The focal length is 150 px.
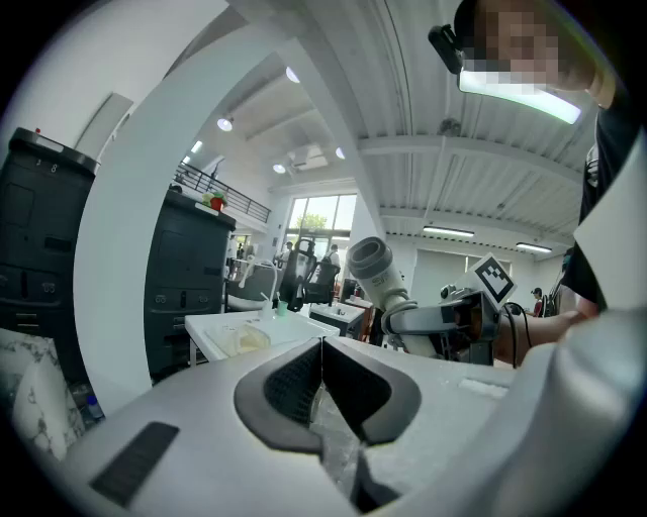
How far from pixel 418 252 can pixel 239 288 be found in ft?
18.412

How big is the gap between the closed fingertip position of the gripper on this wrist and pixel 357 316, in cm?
164.1

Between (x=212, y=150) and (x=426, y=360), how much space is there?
7116 millimetres

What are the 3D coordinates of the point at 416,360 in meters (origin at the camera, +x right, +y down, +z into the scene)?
(0.049, 0.053, 0.064)

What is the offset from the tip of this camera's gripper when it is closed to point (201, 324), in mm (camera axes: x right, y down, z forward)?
(-535, 231, 430)

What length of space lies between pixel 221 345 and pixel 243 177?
713.4cm

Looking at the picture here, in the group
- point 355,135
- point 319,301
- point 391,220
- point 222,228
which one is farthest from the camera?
point 391,220

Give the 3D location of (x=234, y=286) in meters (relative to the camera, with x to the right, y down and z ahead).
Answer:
(-0.665, 0.198, 1.058)

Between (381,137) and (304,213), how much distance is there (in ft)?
18.009

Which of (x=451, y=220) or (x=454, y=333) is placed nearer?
(x=454, y=333)

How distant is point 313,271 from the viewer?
6.761ft

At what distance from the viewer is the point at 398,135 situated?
1.465 metres

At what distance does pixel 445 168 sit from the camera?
1654 mm

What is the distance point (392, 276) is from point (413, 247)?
5.690 meters

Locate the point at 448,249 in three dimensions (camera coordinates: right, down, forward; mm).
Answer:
(4409, -360, 4425)

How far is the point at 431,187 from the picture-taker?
231.9 centimetres

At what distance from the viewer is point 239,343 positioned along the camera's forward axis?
450 millimetres

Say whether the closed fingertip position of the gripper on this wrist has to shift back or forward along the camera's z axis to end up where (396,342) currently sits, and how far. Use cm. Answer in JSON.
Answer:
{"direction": "forward", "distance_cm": 6.1}

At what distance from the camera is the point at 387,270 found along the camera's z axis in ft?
0.682

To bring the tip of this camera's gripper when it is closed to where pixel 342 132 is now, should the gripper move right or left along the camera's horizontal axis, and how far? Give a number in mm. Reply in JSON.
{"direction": "right", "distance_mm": 227}

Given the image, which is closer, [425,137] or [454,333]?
[454,333]

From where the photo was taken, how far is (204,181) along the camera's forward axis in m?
4.594

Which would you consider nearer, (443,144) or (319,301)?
(443,144)

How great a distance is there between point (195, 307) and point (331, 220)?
19.667 feet

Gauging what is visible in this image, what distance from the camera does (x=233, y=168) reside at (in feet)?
16.862

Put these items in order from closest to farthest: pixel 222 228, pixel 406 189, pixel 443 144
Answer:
pixel 222 228 < pixel 443 144 < pixel 406 189

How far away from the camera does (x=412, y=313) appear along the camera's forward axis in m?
0.146
